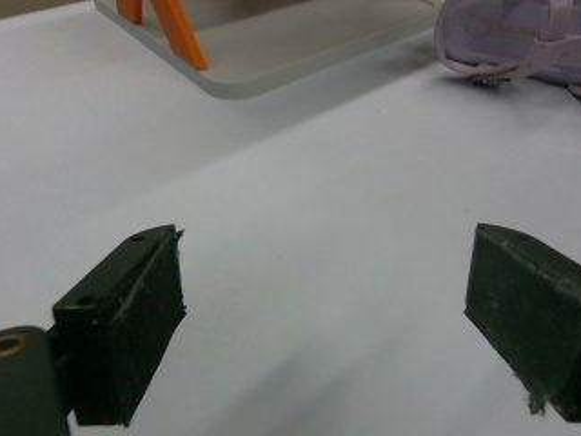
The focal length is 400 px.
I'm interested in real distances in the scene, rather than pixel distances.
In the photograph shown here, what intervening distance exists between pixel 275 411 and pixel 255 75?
0.210m

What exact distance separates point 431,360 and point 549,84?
0.250 metres

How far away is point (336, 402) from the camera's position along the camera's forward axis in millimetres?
130

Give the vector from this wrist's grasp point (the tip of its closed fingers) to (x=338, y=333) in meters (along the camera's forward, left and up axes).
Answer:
(0.034, -0.007, -0.036)

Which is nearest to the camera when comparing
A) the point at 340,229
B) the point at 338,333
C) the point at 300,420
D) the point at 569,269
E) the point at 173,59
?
the point at 569,269

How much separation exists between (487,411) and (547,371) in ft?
0.233

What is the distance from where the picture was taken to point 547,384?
70 mm

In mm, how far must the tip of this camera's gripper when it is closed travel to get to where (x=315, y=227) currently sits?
71

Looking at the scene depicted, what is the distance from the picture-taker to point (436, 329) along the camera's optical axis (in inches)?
5.86

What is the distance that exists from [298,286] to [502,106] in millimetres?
199

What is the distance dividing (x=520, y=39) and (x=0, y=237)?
1.050 ft

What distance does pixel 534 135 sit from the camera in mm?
239

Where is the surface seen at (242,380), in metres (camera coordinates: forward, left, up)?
(0.135, 0.016, -0.056)

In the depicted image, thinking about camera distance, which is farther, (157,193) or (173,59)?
(173,59)

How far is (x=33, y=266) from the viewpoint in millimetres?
168

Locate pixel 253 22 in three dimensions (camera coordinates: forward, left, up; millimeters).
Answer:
(339, 32, 168)

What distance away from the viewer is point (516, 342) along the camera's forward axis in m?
0.078

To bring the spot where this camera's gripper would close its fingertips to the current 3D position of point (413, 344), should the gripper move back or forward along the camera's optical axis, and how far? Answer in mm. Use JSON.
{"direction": "forward", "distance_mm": 31}

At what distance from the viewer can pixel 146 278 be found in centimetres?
7.5

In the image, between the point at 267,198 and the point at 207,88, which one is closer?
the point at 267,198

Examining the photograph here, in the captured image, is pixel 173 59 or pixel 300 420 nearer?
pixel 300 420

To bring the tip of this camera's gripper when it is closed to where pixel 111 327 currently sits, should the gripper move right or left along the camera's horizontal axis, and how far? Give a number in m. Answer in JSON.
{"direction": "left", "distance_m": 0.039}

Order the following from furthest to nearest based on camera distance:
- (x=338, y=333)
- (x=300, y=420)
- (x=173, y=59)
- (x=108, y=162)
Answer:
1. (x=173, y=59)
2. (x=108, y=162)
3. (x=338, y=333)
4. (x=300, y=420)

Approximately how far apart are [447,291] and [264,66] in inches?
7.92

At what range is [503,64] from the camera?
0.847 feet

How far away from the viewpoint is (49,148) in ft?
0.743

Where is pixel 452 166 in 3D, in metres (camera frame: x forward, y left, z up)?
(0.216, -0.090, 0.029)
